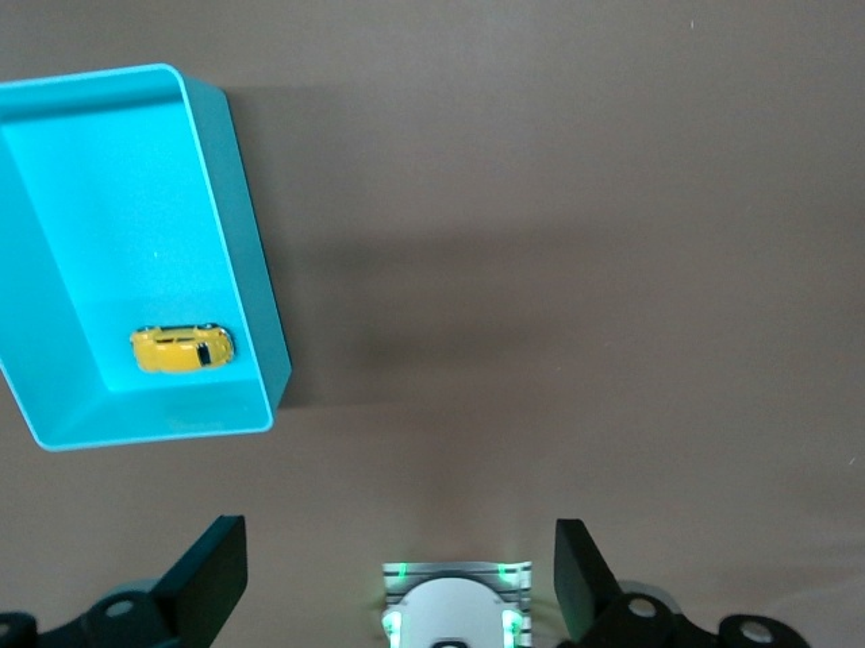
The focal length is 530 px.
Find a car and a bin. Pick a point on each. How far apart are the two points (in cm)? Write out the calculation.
Car: pixel (180, 348), depth ≈ 54.2 cm
Bin: pixel (253, 270), depth ≈ 49.5 cm
Gap in the image plane ≈ 12.0 cm
Depth gap = 54.2 − 49.5 = 4.7 cm
Total distance = √(gap in the image plane² + depth gap²) = √(12.0² + 4.7²) = 12.9 cm
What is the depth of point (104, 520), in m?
0.68
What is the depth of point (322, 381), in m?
0.59
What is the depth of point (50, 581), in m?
0.72
